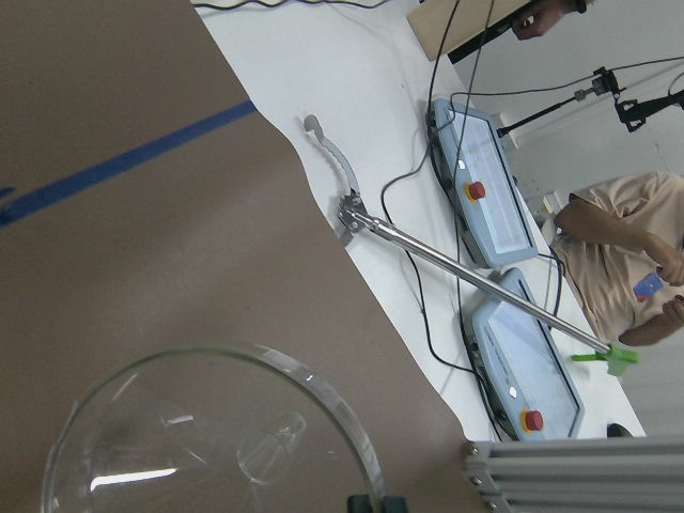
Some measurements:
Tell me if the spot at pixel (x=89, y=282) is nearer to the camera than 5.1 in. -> nope
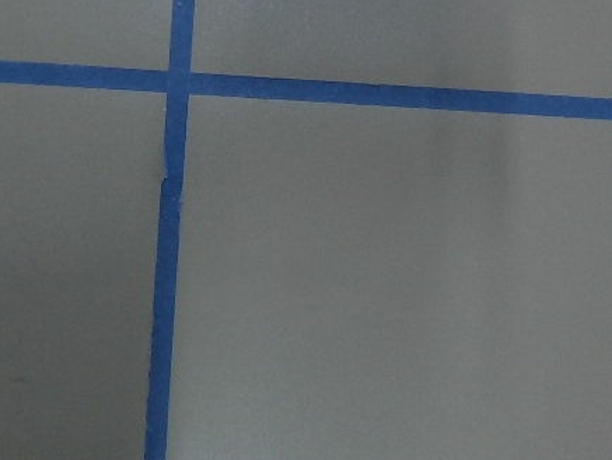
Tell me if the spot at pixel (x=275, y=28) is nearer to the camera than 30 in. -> yep
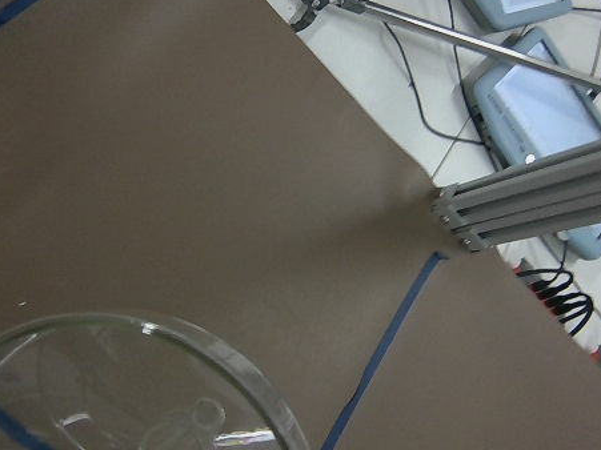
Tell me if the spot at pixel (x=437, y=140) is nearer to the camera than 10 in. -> nope
